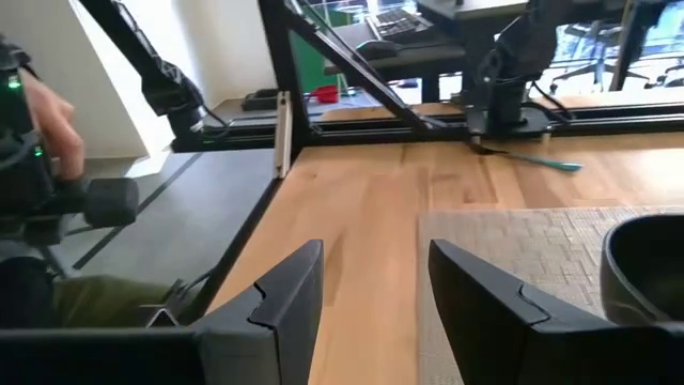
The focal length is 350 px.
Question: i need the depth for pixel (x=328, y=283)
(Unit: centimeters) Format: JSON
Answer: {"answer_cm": 36.5}

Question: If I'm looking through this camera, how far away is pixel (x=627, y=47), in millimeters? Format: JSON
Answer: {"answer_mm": 2132}

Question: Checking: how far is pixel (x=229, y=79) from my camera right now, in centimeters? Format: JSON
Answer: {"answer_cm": 363.8}

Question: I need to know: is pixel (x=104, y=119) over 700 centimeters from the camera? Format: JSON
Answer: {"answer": false}

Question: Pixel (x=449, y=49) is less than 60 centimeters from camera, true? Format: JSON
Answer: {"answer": false}

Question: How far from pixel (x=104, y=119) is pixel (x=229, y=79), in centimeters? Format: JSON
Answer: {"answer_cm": 126.5}

